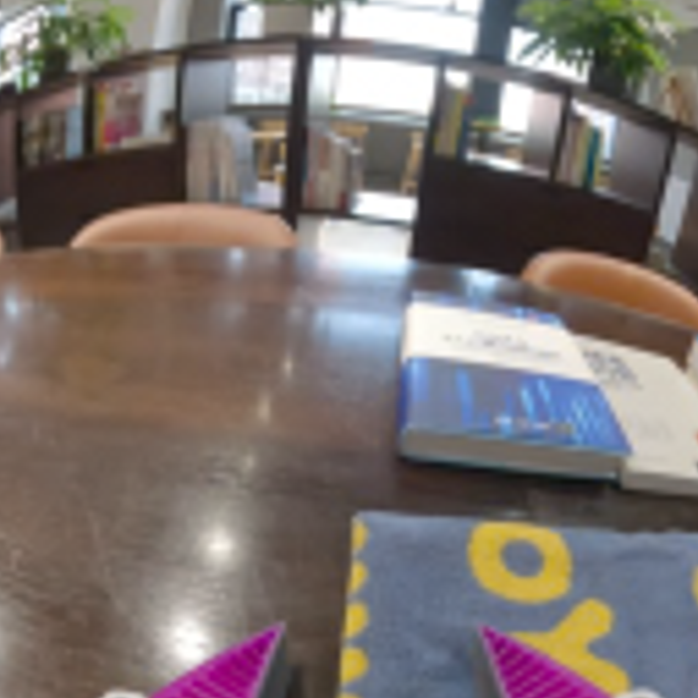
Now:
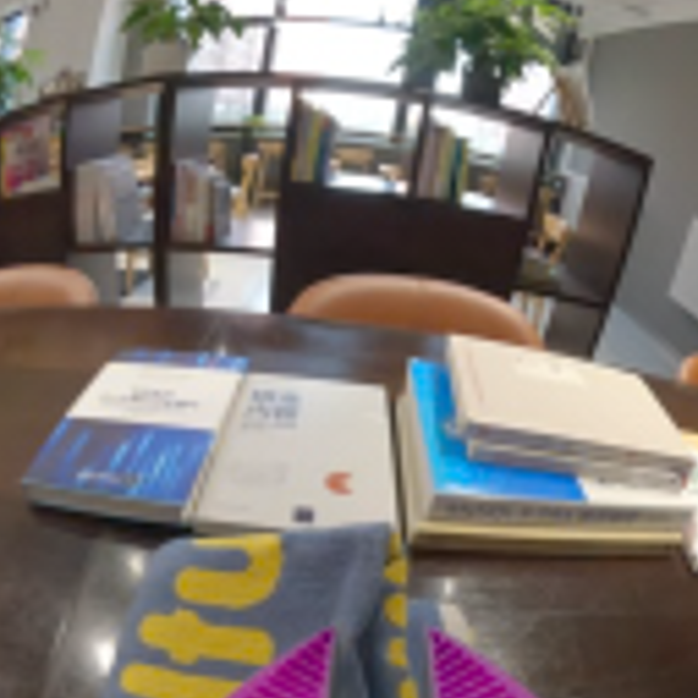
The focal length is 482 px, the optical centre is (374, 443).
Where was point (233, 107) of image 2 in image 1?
hidden
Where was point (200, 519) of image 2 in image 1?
[634, 470]
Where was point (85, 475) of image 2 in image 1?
[505, 421]
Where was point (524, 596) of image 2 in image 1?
out of view
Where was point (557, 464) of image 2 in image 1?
out of view
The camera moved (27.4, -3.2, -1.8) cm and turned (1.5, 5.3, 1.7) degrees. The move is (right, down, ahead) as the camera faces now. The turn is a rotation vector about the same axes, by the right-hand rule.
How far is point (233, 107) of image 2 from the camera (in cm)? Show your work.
In image 1: hidden, so can't triangulate
Depth ≈ 425.2 cm
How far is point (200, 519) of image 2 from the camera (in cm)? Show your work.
In image 1: (634, 470)
Lens distortion: too large to triangulate
Depth ≈ 32.5 cm
